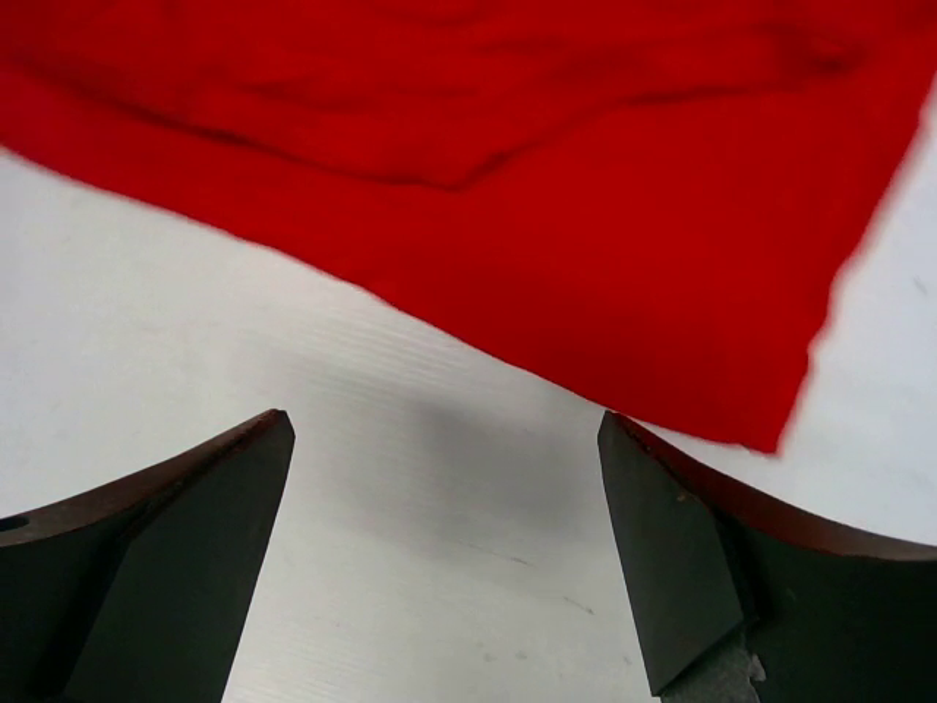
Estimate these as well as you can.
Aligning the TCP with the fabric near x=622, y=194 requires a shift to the right.
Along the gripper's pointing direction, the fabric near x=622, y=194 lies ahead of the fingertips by 11 cm.
